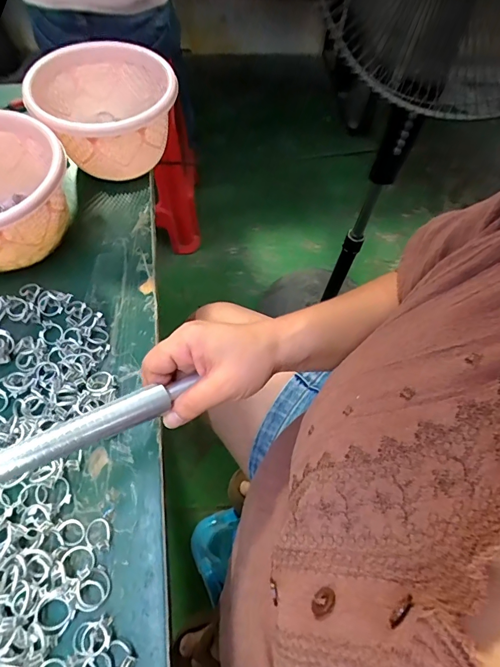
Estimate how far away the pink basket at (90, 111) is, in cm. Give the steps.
Edges: (22, 93), (178, 93)
True size: about 17.0 cm
Apparent size = 178 - 22 = 156 px
Focal length: about 390 px
Distance = focal length * true size / apparent size = 390 * 17.0 / 156 = 42.5 cm
